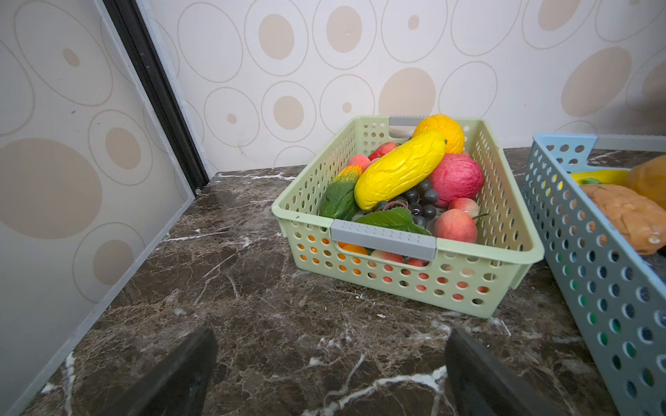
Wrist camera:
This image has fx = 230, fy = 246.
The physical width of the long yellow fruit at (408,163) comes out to 5 cm.
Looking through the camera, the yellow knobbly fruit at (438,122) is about 33 cm away.
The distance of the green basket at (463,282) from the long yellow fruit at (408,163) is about 14 cm.
